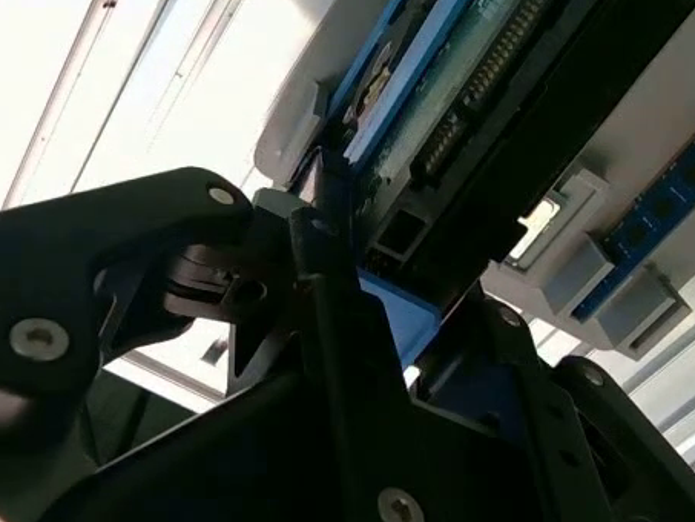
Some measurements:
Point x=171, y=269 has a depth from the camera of 10.7cm.
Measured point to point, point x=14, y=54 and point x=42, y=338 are 22.1cm apart.
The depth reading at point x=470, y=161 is 11.3cm.
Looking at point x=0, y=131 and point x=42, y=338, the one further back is point x=0, y=131.
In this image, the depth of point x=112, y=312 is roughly 9.6cm.
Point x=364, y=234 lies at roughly 12.7cm from the camera.
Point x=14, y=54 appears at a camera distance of 24.4cm.
